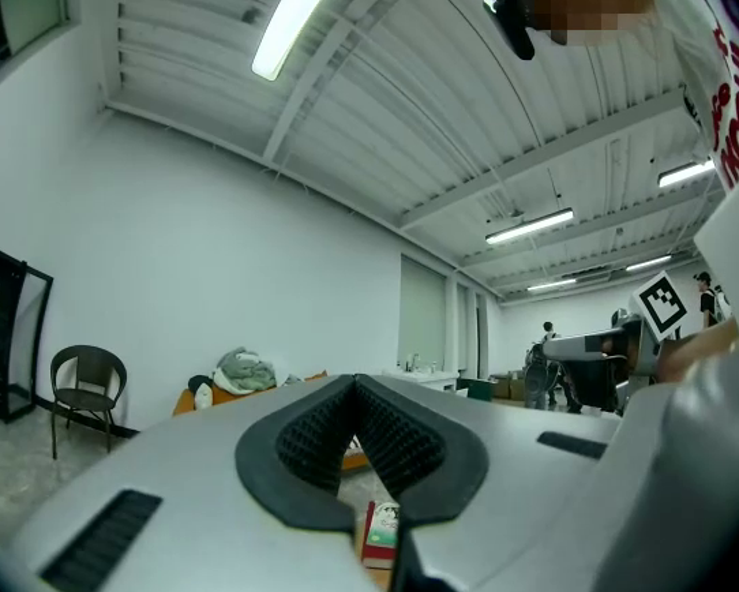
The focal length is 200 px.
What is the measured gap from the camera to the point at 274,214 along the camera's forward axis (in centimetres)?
187.6

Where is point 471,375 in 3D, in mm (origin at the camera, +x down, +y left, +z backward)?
(1860, -2338, -4468)

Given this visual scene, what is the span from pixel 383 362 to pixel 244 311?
171.6 cm

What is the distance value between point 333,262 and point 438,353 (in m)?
2.657

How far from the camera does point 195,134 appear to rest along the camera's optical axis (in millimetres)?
1225

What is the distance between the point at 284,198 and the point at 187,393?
2.017m

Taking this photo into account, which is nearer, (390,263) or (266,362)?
(266,362)

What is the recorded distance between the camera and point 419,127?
151.1cm

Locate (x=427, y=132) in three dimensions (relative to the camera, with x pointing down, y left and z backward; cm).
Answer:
(-149.3, -56.7, -155.9)

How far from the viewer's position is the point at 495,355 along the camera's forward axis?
17.052ft

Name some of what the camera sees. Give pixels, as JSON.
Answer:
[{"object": "book", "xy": [382, 535]}]

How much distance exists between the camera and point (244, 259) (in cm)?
164.0

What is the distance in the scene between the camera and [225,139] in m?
1.381

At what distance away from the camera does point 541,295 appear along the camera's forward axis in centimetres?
491.2

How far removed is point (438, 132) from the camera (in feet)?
5.080

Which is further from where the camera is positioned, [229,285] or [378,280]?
[378,280]

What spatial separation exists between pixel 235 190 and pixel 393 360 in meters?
2.688

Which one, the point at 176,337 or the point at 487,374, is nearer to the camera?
the point at 176,337
